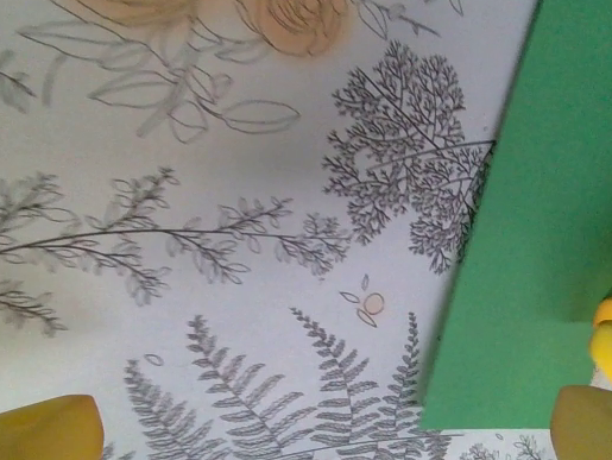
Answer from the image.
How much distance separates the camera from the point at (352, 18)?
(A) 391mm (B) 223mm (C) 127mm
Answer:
C
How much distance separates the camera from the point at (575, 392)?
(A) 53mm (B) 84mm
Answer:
B
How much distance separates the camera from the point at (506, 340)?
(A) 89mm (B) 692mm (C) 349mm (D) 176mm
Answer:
D
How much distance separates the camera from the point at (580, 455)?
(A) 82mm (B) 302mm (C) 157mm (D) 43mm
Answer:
A
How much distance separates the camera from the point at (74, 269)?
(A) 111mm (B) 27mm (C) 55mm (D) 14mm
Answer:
A
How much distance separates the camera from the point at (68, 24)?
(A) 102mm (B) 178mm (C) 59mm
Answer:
A
